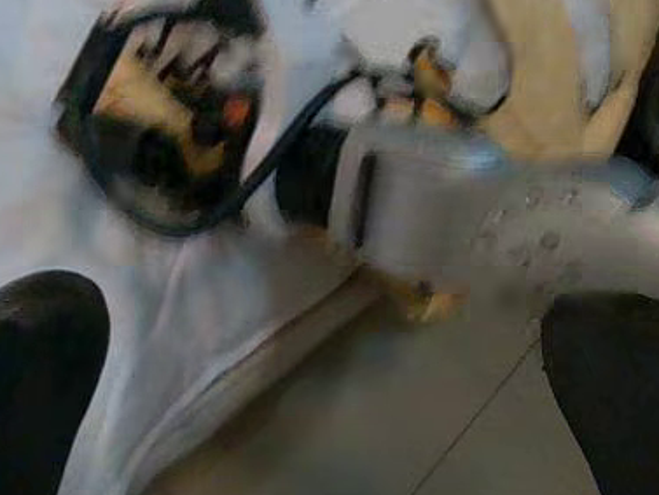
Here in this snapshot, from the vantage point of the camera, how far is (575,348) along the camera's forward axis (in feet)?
0.337

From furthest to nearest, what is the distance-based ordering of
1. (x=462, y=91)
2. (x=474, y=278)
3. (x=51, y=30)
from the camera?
1. (x=462, y=91)
2. (x=51, y=30)
3. (x=474, y=278)

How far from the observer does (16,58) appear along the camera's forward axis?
31.0 cm

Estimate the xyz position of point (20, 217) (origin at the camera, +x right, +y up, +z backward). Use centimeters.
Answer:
(-12.7, 1.2, -28.2)

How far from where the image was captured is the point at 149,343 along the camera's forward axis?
1.008 ft

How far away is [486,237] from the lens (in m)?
0.253

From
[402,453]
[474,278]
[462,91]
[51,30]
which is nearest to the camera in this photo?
[474,278]

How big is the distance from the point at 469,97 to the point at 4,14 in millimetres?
256

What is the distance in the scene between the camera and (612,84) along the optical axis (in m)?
0.648

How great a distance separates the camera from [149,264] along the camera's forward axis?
31.2 centimetres

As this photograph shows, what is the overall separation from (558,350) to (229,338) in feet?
0.852

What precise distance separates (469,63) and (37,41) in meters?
0.236

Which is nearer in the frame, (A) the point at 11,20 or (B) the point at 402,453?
(A) the point at 11,20

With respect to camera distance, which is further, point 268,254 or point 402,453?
point 402,453

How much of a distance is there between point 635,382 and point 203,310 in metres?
0.264

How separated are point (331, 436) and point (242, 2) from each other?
0.760 metres

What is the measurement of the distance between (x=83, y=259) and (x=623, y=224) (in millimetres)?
203

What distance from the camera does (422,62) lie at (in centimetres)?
39.2

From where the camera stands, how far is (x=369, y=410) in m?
1.057

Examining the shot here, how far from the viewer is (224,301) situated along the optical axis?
1.124 feet

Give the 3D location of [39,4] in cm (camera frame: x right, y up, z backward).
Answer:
(-13.8, 11.6, -32.8)

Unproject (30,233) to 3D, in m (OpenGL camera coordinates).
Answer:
(-0.122, 0.006, -0.283)

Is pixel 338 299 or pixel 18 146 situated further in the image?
pixel 338 299
